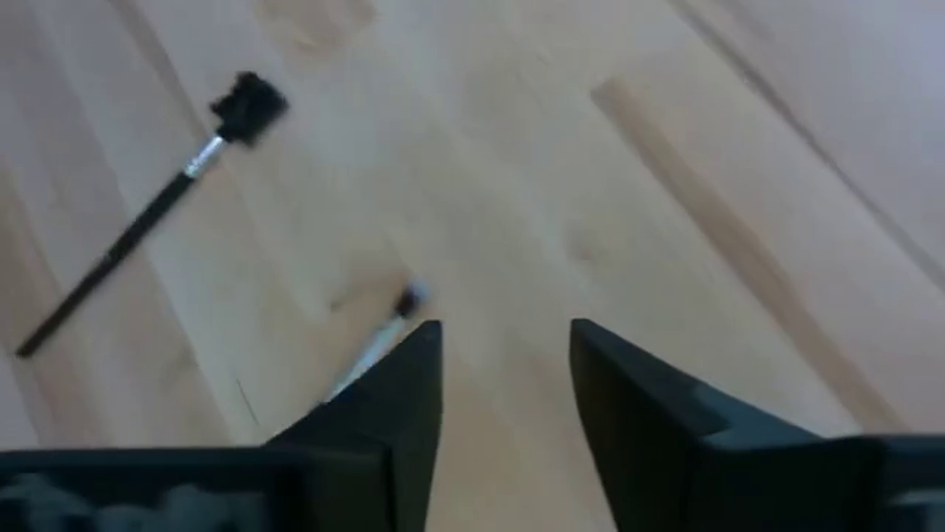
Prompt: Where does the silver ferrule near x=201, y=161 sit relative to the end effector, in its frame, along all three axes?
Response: 121 millimeters to the left, 25 millimeters up and 102 millimeters forward

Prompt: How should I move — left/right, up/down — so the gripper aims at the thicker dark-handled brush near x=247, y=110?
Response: 100 millimeters to the left and 45 millimeters up

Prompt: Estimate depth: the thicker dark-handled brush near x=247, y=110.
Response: Approx. 192 millimeters

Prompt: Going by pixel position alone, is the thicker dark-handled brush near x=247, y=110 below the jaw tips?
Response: No

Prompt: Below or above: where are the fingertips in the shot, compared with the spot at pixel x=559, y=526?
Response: Above

